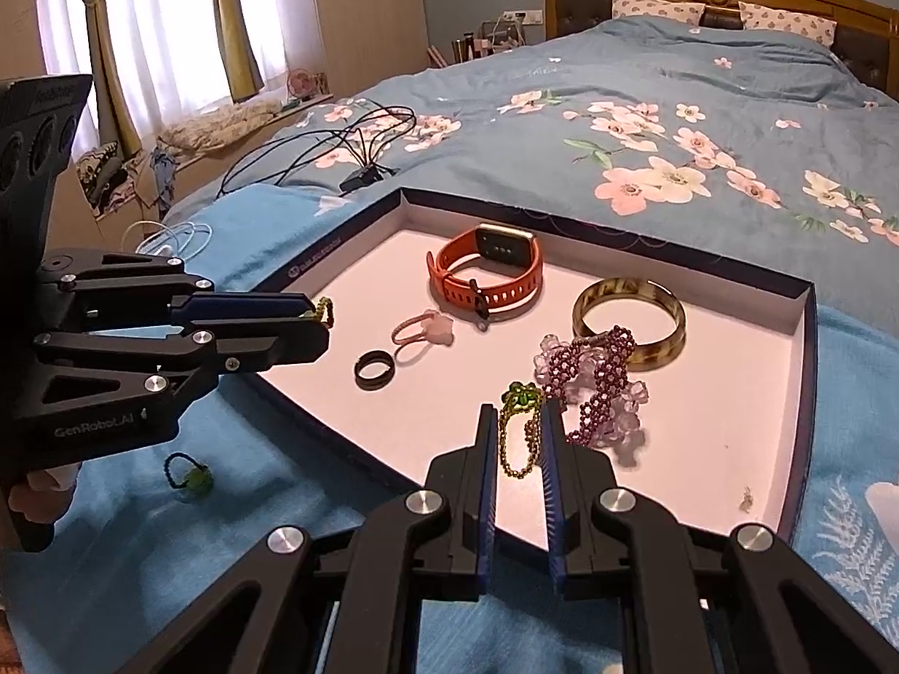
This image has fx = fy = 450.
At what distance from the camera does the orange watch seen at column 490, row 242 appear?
The orange watch seen at column 490, row 242 sits about 28.4cm away.

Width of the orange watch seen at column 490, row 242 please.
Approximately 6.6cm.

